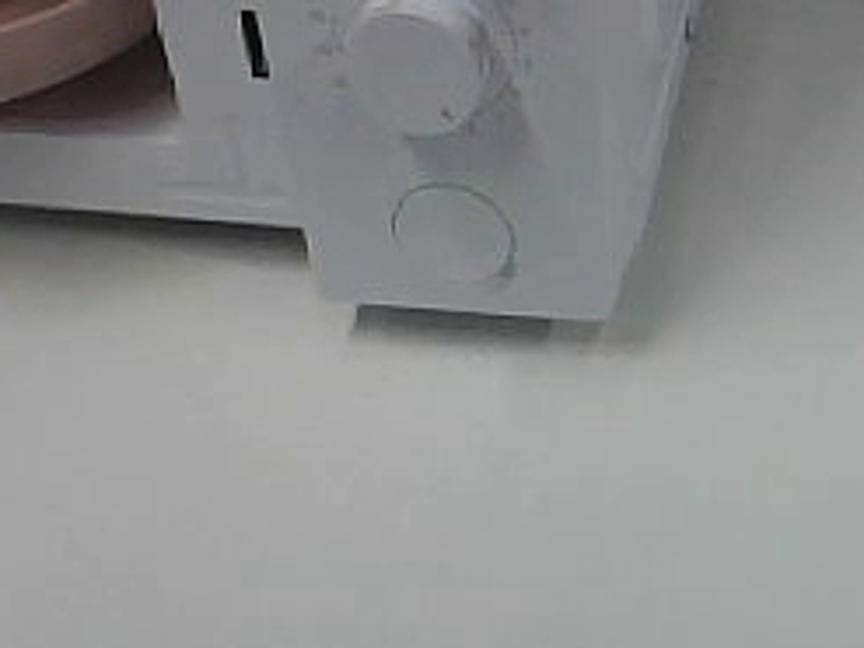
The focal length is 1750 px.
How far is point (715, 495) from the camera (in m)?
0.488
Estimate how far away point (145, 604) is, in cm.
46.5
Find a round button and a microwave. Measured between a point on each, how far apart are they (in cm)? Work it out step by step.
Round button: pixel (452, 232), depth ≈ 48.8 cm
Microwave: pixel (421, 15), depth ≈ 42.6 cm
Offset across the image ≈ 4.0 cm
Depth offset = 48.8 - 42.6 = 6.2 cm
Distance = √(offset across the image² + depth offset²) = √(4.0² + 6.2²) = 7.4 cm
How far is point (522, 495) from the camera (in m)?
0.489
